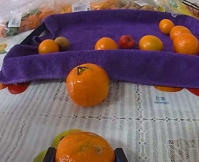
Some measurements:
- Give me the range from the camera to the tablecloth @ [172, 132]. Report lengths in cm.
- Approx. 13.1 centimetres.
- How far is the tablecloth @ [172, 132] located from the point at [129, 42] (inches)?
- Approx. 5.7 inches.
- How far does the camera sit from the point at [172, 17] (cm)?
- Approx. 31.1 centimetres.
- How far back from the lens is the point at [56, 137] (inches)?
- Approx. 5.4 inches.
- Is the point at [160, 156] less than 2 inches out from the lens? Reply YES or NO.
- NO.
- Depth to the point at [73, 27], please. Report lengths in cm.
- Approx. 34.5 centimetres.
